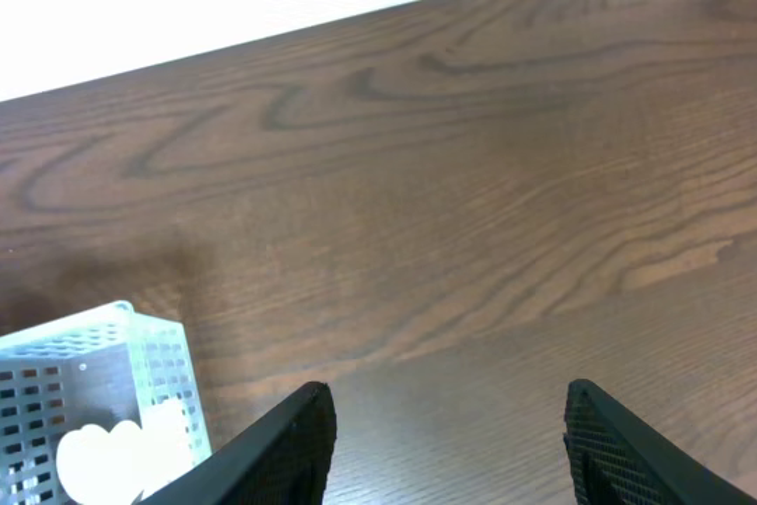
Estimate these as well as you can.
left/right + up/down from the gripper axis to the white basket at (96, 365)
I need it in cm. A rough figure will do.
Left 31 centimetres, then down 19 centimetres
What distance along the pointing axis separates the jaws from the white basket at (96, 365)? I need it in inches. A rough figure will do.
Approximately 10 inches
